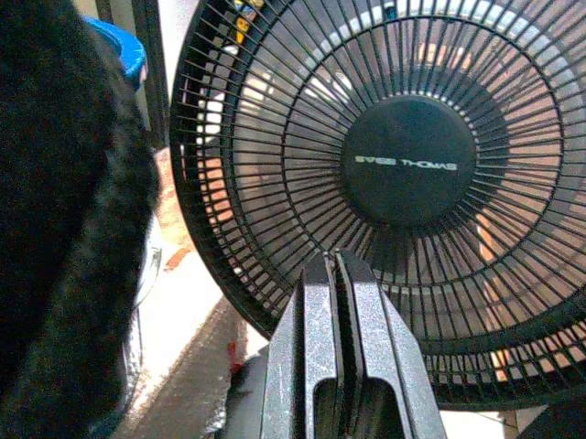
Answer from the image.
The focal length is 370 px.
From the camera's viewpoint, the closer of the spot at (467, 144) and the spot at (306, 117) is the spot at (467, 144).
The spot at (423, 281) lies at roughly 249mm from the camera.
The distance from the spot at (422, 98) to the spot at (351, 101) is 43mm.
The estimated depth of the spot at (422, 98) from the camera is 219mm.
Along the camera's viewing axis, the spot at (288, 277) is 239mm out.
